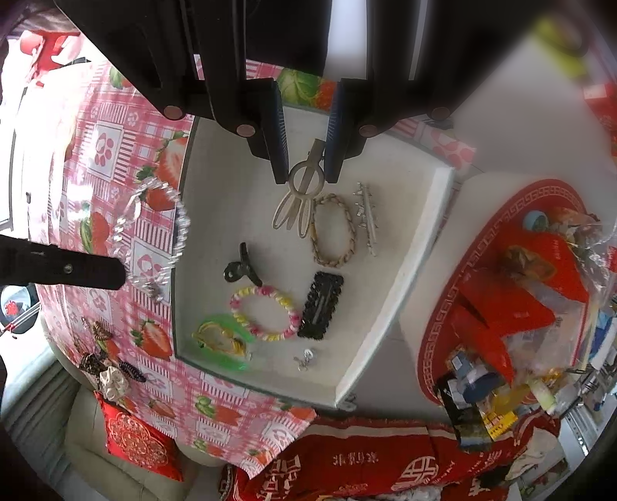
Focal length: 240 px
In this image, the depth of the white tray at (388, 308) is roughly 21cm.
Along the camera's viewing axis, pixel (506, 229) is 36cm out.
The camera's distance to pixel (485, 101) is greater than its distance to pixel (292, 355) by 37cm.
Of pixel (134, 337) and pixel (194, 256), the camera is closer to pixel (194, 256).
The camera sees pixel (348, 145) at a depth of 9cm.
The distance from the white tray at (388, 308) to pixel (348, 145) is 17cm.
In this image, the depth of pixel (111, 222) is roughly 23cm.
